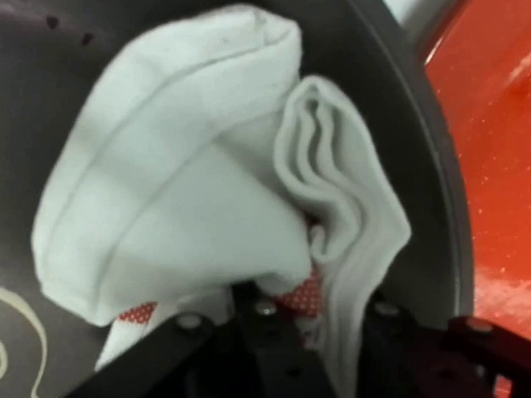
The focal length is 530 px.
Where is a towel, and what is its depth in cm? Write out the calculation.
Location: (218, 188)
Edges: (64, 147), (392, 260)
Span in pixels = √((392 − 64)² + (260 − 147)²) = 347 px
Real span ≈ 9.0 cm
Distance = focal length × real span ÷ span in pixels = 530 × 9.0 ÷ 347 = 13.7 cm
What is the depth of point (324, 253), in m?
0.138
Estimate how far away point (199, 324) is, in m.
0.120
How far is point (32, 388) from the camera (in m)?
0.182
